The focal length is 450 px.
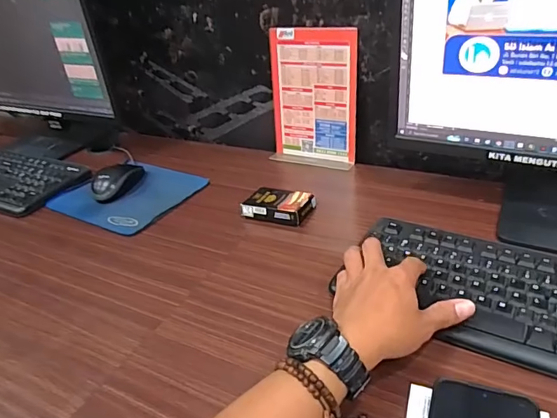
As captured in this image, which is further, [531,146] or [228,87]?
[228,87]

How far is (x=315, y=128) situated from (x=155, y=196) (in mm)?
288

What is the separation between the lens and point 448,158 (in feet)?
2.34

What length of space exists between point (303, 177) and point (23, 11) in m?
0.62

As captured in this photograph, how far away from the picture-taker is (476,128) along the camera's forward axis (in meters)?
0.55

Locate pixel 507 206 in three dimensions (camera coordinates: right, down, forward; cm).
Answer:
(30.5, -0.2, 58.6)

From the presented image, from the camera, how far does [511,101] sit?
51.1 centimetres

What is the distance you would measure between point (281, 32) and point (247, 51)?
0.08 meters

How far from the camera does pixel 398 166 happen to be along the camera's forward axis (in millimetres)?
759

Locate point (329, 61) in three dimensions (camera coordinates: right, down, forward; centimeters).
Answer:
(8.3, -23.1, 71.1)

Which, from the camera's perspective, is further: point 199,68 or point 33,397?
point 199,68

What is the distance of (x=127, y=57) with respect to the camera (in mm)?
931

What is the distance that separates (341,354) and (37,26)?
0.88 metres

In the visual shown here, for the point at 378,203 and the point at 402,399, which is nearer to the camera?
the point at 402,399

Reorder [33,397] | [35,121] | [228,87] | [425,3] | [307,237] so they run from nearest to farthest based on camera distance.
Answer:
[33,397] < [425,3] < [307,237] < [228,87] < [35,121]

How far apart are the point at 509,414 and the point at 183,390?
0.28 m

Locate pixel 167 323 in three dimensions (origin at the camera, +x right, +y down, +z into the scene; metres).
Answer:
(-0.120, 0.125, 0.492)

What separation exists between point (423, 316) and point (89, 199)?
1.847 feet

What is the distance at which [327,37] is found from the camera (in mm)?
698

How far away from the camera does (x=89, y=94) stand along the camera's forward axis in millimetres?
842

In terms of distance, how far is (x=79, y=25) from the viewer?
79.8cm

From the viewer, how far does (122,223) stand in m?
0.67

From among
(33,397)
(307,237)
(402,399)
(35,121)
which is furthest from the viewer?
(35,121)
